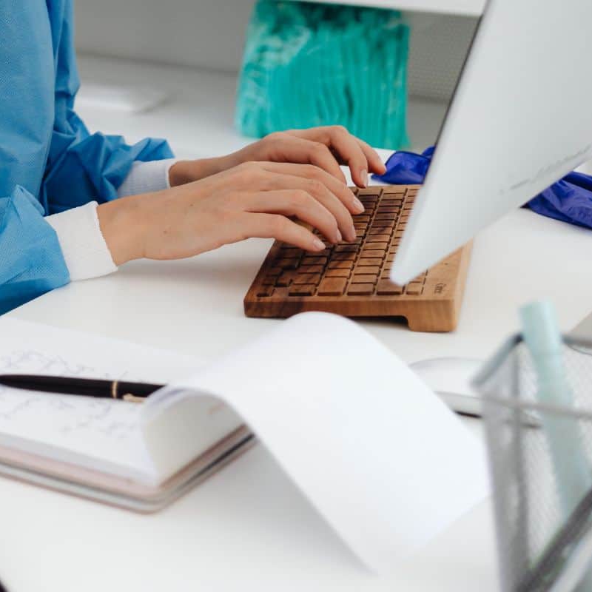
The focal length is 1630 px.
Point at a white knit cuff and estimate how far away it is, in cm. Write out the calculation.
Pixel: (82, 242)
Opposite edges: (69, 210), (95, 276)
Size in pixels = sqrt((95 - 69)^2 + (276 - 210)^2) = 71 px
True size ≈ 4.2 cm
Distance = focal length * true size / size in pixels = 1630 * 4.2 / 71 = 96.4 cm
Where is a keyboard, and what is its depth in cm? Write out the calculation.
Pixel: (362, 272)
Opposite edges: (253, 282), (468, 263)
Size in pixels = sqrt((468 - 253)^2 + (282 - 263)^2) = 216 px
True size ≈ 12.2 cm
Distance = focal length * true size / size in pixels = 1630 * 12.2 / 216 = 92.1 cm
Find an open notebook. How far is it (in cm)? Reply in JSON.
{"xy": [194, 422], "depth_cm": 72.0}
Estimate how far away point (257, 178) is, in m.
0.977
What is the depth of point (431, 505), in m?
0.685
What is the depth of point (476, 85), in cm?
69.0
